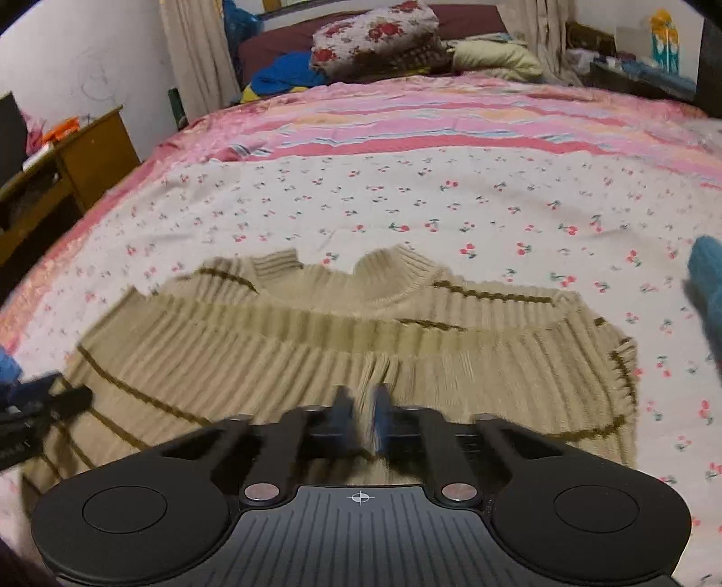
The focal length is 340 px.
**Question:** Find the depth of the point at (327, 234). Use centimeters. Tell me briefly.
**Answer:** 30.6 cm or so.

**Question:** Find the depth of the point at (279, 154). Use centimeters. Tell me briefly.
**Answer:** 48.6 cm or so.

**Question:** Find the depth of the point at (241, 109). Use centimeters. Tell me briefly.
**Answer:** 92.5 cm or so.

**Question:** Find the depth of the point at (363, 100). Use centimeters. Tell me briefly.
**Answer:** 65.9 cm or so.

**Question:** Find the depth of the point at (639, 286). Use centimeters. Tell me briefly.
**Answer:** 20.3 cm or so.

